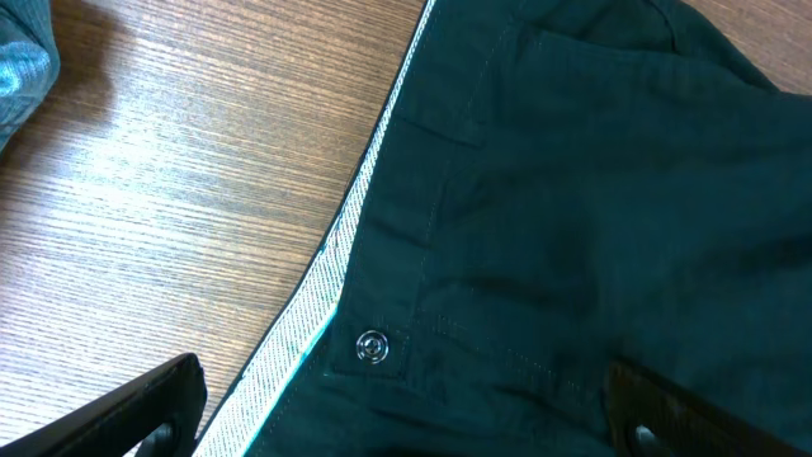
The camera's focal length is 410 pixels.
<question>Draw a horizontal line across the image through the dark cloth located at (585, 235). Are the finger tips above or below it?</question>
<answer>In the image, the finger tips are below the dark cloth located at (585, 235).</answer>
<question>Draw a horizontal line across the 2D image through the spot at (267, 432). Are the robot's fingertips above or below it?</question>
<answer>The robot's fingertips appear above the spot at (267, 432) in the 2D image.</answer>
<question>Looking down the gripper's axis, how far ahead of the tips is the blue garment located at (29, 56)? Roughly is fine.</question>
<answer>About 9cm along the axis.</answer>
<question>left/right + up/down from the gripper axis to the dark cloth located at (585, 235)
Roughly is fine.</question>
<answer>It's 10cm to the right and 3cm down in the gripper's frame.</answer>
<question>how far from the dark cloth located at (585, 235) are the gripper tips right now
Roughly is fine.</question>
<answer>About 16cm from the dark cloth located at (585, 235).</answer>
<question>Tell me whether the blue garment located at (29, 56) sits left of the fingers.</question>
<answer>yes</answer>
